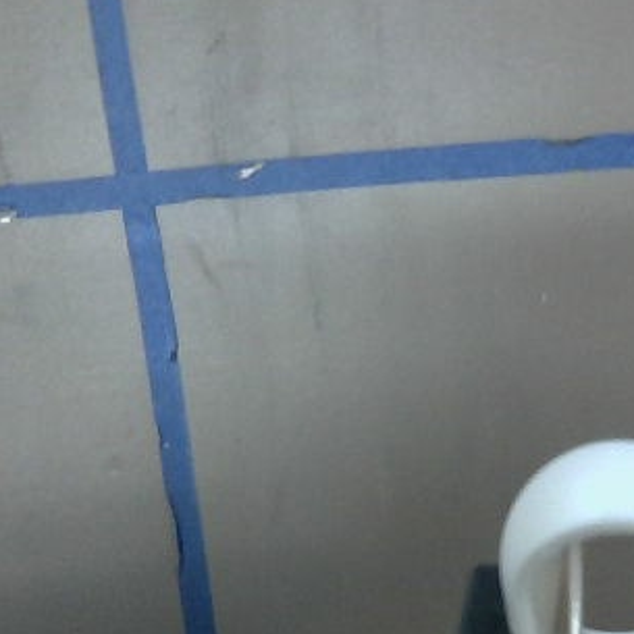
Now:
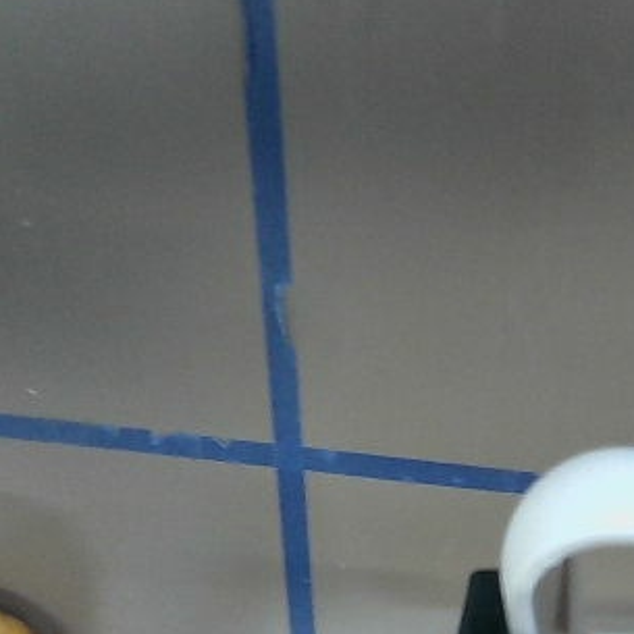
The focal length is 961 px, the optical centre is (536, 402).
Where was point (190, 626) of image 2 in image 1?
out of view
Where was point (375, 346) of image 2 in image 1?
out of view
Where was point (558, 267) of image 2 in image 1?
out of view
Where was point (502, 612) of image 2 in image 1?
on the gripper
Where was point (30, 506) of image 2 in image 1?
out of view
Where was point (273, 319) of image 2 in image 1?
out of view
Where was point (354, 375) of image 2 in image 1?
out of view
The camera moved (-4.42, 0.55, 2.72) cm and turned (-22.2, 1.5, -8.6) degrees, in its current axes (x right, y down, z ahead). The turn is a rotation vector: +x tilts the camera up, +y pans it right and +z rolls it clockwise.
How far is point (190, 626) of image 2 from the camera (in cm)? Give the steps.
Match in image 1: out of view, so can't triangulate
Depth by eye ≈ 36.0 cm
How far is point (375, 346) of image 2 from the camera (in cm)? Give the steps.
Match in image 1: out of view, so can't triangulate
Depth by eye ≈ 30.1 cm
